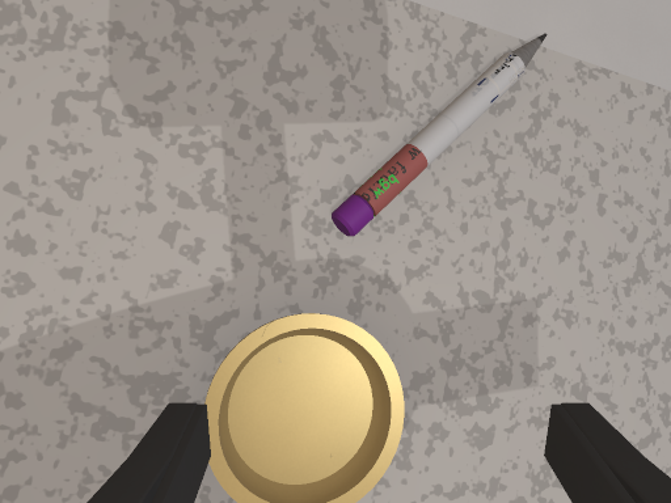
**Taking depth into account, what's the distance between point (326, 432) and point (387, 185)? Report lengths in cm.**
7.7

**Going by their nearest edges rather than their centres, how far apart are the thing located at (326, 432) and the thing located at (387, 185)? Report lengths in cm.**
2.5

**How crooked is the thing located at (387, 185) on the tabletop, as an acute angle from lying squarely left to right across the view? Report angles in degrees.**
43

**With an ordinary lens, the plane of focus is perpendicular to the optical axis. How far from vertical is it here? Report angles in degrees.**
74

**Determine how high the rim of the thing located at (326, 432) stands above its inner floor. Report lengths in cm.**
0.8

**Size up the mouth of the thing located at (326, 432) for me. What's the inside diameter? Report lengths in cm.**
5.0

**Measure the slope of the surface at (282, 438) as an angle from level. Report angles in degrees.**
0

